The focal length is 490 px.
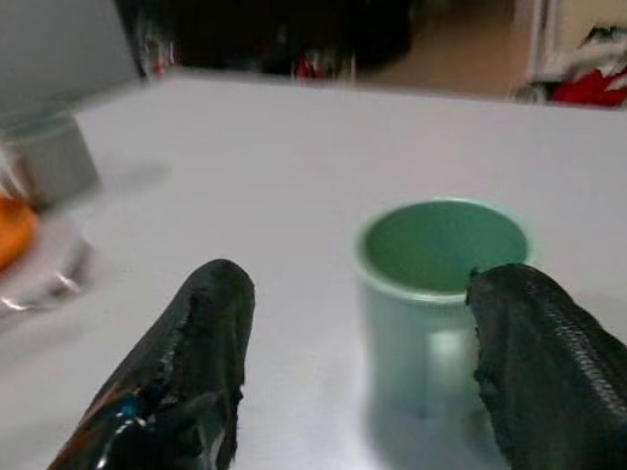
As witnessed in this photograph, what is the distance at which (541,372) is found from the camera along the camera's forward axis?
0.227 feet

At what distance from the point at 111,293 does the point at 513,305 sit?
0.338 m

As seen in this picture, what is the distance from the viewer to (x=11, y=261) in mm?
426

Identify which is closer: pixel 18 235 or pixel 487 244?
pixel 487 244

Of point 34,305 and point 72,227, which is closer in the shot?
point 34,305

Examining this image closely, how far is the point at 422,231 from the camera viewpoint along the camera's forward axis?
0.247m

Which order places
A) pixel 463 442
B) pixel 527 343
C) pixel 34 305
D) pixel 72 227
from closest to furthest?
pixel 527 343 < pixel 463 442 < pixel 34 305 < pixel 72 227

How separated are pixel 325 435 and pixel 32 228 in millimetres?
367

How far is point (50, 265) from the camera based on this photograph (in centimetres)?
40.9

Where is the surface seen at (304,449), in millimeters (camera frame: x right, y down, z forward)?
(-4, 102, 232)

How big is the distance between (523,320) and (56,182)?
521 millimetres

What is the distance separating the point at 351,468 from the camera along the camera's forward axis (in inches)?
8.67

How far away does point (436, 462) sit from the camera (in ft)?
0.705

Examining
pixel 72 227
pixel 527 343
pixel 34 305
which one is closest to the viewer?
pixel 527 343

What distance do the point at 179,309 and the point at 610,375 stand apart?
6.0cm

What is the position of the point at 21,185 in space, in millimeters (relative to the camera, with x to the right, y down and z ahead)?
(-288, -49, 493)

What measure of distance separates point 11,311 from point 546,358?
1.290ft

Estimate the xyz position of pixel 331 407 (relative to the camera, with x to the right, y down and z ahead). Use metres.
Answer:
(0.009, 0.088, 0.249)

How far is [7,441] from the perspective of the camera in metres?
0.269

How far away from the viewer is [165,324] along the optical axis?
0.072m

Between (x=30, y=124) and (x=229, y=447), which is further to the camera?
(x=30, y=124)

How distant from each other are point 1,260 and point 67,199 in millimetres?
113

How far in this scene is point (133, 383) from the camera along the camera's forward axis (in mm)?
62
